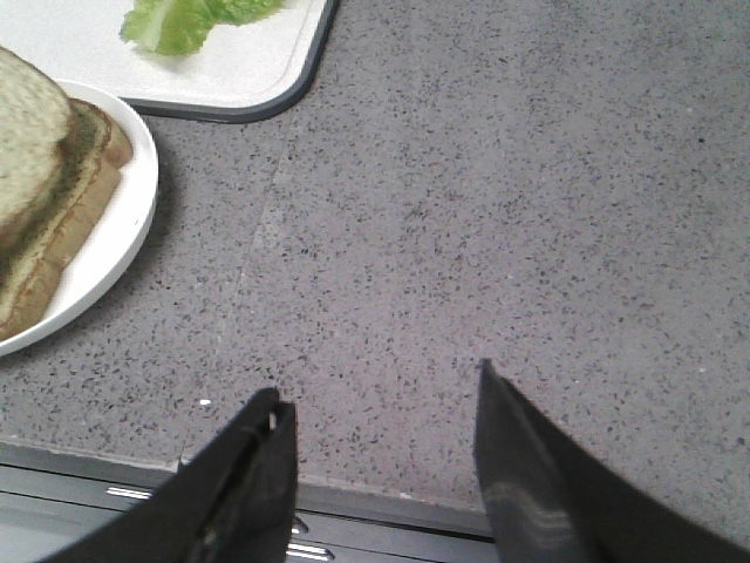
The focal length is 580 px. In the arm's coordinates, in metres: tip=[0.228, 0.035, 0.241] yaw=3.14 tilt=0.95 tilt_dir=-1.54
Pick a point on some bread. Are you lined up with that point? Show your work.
Bread: pixel (61, 223)
Going straight down, the gripper lands at: (405, 540)
Offset right in the picture ≈ -0.162 m
Offset up in the picture ≈ 0.141 m
Picture right, in the arm's axes = (cos(yaw), sin(yaw)) = (cos(3.14), sin(3.14)) = (-1.000, 0.002)
Picture up, in the arm's axes = (-sin(yaw), cos(yaw)) = (-0.002, -1.000)
Move = offset right × picture right + offset up × picture up = -0.162 × (-1.000, 0.002) + 0.141 × (-0.002, -1.000) = (0.162, -0.141) m
Target = tip + move = (0.228, 0.035) + (0.162, -0.141) = (0.390, -0.106) m
Length of the move = √(0.162² + (-0.141)²) = 0.215 m
Lined up (within 0.02 m)? 0.215 ≥ 0.02, so no
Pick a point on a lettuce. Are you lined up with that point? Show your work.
Lettuce: pixel (165, 26)
Going straight down, the gripper lands at: (405, 540)
Offset right in the picture ≈ -0.131 m
Offset up in the picture ≈ 0.283 m
Picture right, in the arm's axes = (cos(yaw), sin(yaw)) = (cos(3.14), sin(3.14)) = (-1.000, 0.002)
Picture up, in the arm's axes = (-sin(yaw), cos(yaw)) = (-0.002, -1.000)
Move = offset right × picture right + offset up × picture up = -0.131 × (-1.000, 0.002) + 0.283 × (-0.002, -1.000) = (0.130, -0.283) m
Target = tip + move = (0.228, 0.035) + (0.130, -0.283) = (0.358, -0.248) m
Length of the move = √(0.130² + (-0.283)²) = 0.311 m
Lined up (within 0.02 m)? 0.311 ≥ 0.02, so no
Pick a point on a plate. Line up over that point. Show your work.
Plate: pixel (113, 243)
Going straight down, the gripper lands at: (405, 540)
Offset right in the picture ≈ -0.142 m
Offset up in the picture ≈ 0.139 m
Picture right, in the arm's axes = (cos(yaw), sin(yaw)) = (cos(3.14), sin(3.14)) = (-1.000, 0.002)
Picture up, in the arm's axes = (-sin(yaw), cos(yaw)) = (-0.002, -1.000)
Move = offset right × picture right + offset up × picture up = -0.142 × (-1.000, 0.002) + 0.139 × (-0.002, -1.000) = (0.142, -0.139) m
Target = tip + move = (0.228, 0.035) + (0.142, -0.139) = (0.370, -0.104) m
Length of the move = √(0.142² + (-0.139)²) = 0.199 m
Lined up before moving (within 0.02 m)? 0.199 ≥ 0.02, so no
